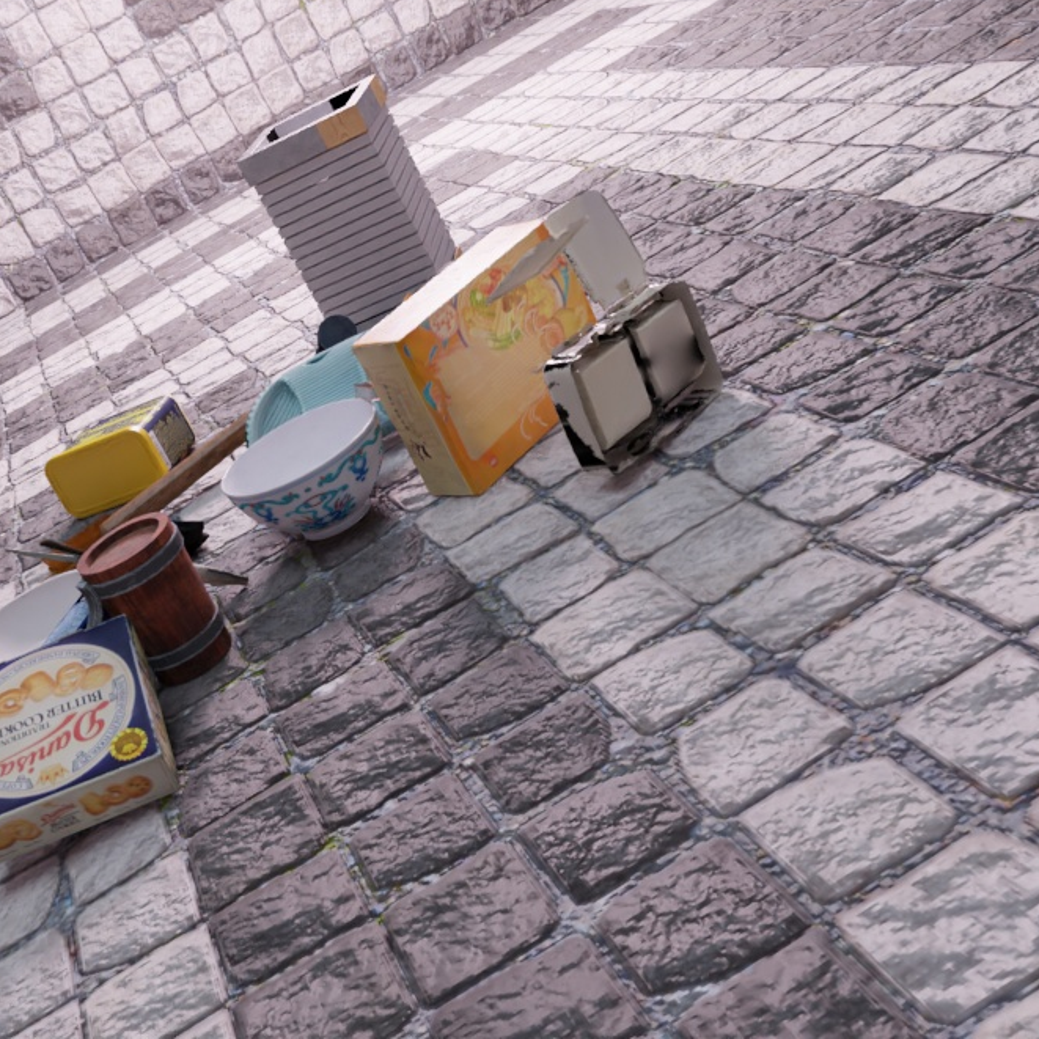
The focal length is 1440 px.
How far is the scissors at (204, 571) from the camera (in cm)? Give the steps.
Opposite edges: (10, 548), (249, 582)
True size across the view ≈ 19.7 cm
Size in pixels = √((249 − 10)² + (582 − 548)²) = 241 px
Depth = focal length × true size / size in pixels = 1440 × 19.7 / 241 = 117.7 cm
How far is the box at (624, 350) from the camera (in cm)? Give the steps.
Opposite edges: (548, 215), (664, 432)
True size across the view ≈ 17.8 cm
Size in pixels = √((664 − 548)² + (432 − 215)²) = 246 px
Depth = focal length × true size / size in pixels = 1440 × 17.8 / 246 = 104.2 cm
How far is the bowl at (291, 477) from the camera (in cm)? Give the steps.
Opposite edges: (222, 478), (377, 478)
True size across the view ≈ 12.9 cm
Size in pixels = 377 − 222 = 155 px
Depth = focal length × true size / size in pixels = 1440 × 12.9 / 155 = 119.8 cm
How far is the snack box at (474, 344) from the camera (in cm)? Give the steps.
Opposite edges: (397, 433), (583, 286)
True size across the view ≈ 19.2 cm
Size in pixels = √((583 − 397)² + (433 − 286)²) = 237 px
Depth = focal length × true size / size in pixels = 1440 × 19.2 / 237 = 116.7 cm
